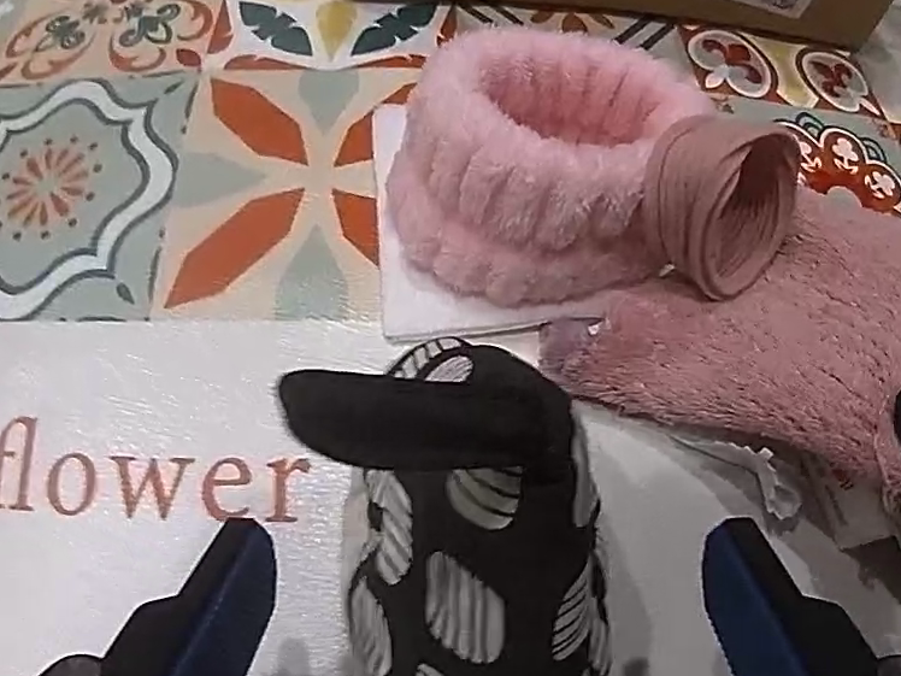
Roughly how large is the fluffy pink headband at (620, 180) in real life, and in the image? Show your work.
Real size ≈ 10.0 cm
Edges: (400, 151), (792, 203)
Size in pixels = √((792 - 400)² + (203 - 151)²) = 395 px
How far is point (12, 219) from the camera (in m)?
0.195
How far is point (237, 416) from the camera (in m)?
0.178
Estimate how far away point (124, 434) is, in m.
0.171
